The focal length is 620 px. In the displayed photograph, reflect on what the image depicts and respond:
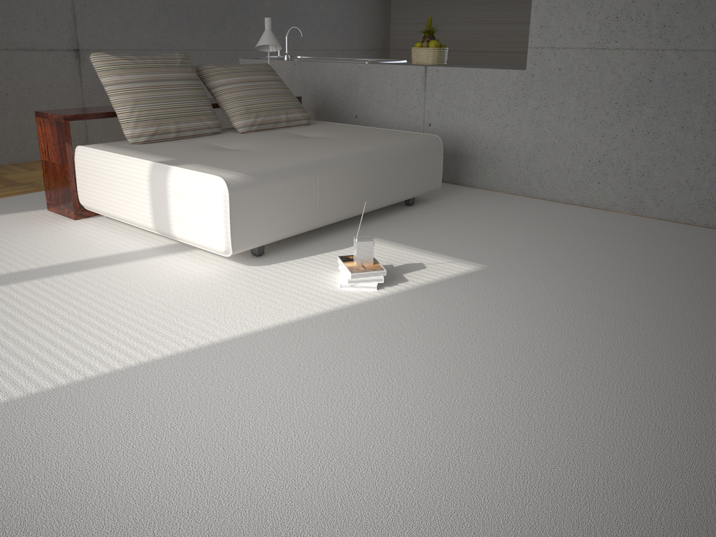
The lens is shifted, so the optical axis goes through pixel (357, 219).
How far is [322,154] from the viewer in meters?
3.93

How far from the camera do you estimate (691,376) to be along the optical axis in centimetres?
235

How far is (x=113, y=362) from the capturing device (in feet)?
7.86

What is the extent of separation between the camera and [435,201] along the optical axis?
4.90 metres

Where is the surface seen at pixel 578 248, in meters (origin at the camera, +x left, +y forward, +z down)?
(-1.36, 3.82, 0.18)

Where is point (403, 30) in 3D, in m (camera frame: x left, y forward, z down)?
(-0.75, 10.32, -3.15)

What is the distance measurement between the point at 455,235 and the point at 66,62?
15.3ft

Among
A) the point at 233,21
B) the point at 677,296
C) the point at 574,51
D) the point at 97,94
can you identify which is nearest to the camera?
the point at 677,296

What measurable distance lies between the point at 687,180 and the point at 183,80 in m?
3.66

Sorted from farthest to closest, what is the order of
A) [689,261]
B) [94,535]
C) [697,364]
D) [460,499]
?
[689,261] → [697,364] → [460,499] → [94,535]

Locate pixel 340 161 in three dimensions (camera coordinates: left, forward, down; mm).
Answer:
(108, 3896, -360)

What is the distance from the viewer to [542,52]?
188 inches

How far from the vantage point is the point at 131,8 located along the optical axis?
6.81m

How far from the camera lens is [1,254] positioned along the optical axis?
3.58 metres

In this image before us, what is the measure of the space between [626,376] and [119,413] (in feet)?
6.03

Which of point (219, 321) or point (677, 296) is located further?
point (677, 296)

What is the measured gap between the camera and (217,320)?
276cm

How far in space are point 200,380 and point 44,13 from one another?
5300mm

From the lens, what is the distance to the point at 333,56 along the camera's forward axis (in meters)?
9.50

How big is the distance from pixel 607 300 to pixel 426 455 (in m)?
1.59

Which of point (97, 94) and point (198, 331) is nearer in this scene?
point (198, 331)

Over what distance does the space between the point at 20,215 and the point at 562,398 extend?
3854 millimetres

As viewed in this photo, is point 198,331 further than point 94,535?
Yes
